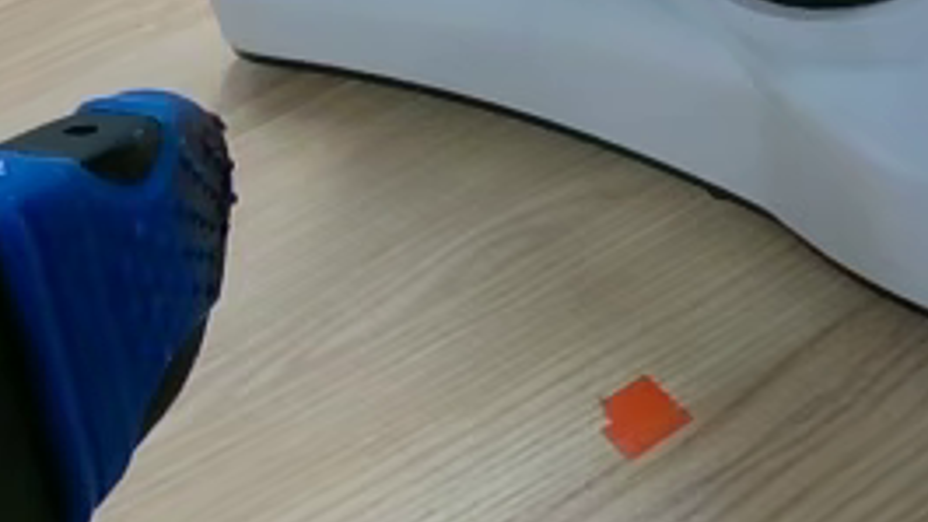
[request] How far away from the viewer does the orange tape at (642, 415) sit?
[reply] about 35.2 centimetres
